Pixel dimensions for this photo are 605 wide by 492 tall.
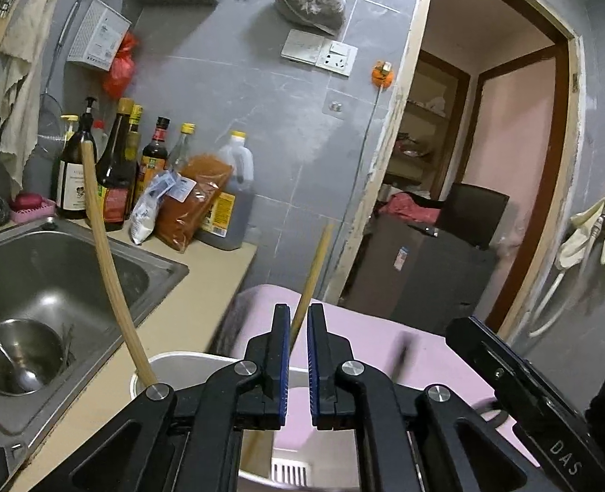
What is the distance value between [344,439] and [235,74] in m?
0.709

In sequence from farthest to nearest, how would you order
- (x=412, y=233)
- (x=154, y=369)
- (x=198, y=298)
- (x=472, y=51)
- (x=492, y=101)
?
(x=472, y=51)
(x=492, y=101)
(x=412, y=233)
(x=198, y=298)
(x=154, y=369)

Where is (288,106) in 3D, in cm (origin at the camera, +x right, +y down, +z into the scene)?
(-3.1, -32.3, 60.3)

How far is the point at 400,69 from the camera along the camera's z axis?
0.580 meters

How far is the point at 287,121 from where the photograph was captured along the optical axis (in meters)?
0.613

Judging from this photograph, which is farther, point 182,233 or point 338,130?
point 338,130

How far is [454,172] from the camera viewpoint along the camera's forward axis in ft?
5.733

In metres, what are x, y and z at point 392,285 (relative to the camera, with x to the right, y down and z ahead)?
(0.400, 0.174, 1.206)

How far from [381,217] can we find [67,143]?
4.685ft

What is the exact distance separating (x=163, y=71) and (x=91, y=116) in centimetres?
23.5

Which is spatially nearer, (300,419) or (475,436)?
(475,436)

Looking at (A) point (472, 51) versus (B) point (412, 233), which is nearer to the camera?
(B) point (412, 233)

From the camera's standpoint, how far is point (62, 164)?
1.344ft

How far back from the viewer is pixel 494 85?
1344 millimetres

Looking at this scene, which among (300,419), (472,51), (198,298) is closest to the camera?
(300,419)

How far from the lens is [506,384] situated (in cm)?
9.6

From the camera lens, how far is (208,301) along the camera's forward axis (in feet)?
1.299

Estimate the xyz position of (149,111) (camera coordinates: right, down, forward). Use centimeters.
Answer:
(-39.2, -34.5, 59.2)

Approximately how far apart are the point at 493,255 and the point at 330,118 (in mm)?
1050

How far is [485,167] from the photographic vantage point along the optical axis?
55.18 inches

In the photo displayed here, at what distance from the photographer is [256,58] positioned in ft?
1.851

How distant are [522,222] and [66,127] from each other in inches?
65.44

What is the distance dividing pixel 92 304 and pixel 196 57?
0.615m
